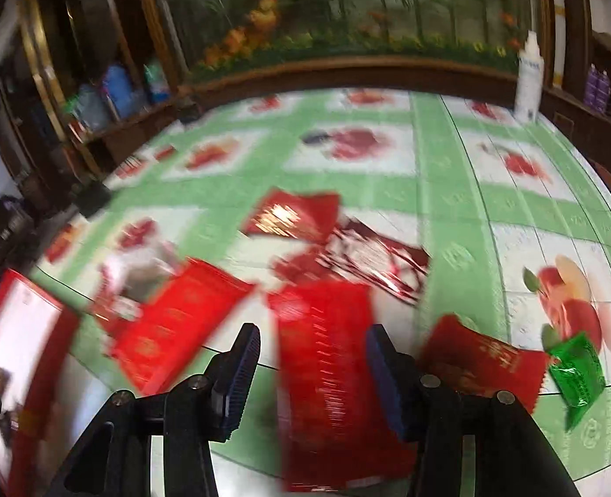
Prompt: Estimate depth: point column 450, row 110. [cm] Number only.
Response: 35.5

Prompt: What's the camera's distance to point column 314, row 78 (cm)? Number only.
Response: 100.9

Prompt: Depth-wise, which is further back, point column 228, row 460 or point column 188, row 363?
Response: point column 188, row 363

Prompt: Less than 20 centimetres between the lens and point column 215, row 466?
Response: Yep

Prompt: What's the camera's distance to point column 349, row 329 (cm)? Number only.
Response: 13.6

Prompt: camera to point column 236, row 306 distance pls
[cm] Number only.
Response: 16.8

